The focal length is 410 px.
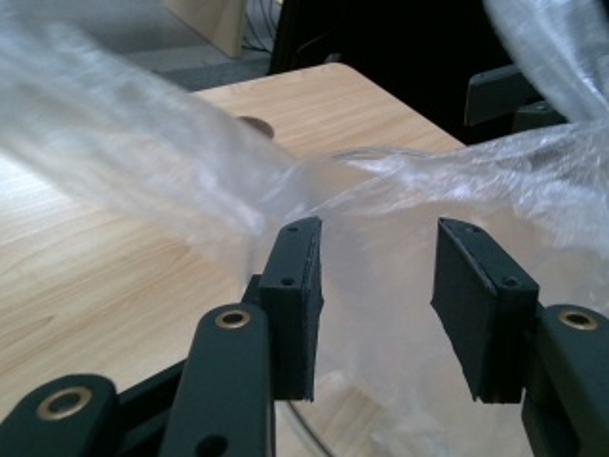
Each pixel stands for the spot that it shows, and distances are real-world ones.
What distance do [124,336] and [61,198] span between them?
13.2 centimetres

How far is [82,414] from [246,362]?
21 millimetres

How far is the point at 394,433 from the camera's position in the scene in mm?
259

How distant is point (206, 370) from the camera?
2.37 inches

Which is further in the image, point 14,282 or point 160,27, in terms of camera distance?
point 160,27

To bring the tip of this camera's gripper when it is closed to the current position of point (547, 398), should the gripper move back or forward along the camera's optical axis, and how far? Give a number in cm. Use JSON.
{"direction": "back", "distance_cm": 5.0}

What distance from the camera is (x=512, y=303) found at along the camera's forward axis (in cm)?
6.8

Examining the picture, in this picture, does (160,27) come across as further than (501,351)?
Yes

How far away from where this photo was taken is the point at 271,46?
2.062m

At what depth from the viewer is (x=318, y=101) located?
532 mm

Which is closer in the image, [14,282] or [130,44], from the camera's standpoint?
[14,282]

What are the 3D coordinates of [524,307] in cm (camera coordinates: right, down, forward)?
(3.8, 1.4, 6.8)

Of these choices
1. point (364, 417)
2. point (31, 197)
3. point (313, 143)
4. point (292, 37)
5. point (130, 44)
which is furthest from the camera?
point (130, 44)

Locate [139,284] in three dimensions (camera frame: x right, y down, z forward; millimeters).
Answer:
(-113, 39, 296)

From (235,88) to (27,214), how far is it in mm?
274

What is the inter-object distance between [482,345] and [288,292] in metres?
0.037

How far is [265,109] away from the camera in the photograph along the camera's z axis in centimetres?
49.1

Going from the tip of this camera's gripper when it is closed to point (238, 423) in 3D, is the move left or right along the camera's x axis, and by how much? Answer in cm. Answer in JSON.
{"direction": "left", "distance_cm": 2.8}

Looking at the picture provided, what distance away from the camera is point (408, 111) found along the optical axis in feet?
1.885

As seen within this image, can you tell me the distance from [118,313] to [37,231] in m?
0.092

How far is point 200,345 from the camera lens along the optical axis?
0.066 m

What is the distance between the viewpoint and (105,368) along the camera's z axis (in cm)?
25.3

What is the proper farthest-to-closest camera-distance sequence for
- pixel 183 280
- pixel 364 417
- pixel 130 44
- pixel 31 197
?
pixel 130 44 → pixel 31 197 → pixel 183 280 → pixel 364 417

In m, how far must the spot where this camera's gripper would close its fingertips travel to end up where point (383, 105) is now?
0.499

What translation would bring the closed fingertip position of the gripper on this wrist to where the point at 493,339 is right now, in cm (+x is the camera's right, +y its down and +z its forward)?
(1.4, 1.2, -4.1)

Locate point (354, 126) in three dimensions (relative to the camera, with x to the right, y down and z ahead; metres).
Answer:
(0.063, -0.127, 0.512)

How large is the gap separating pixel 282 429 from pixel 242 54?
80.45 inches
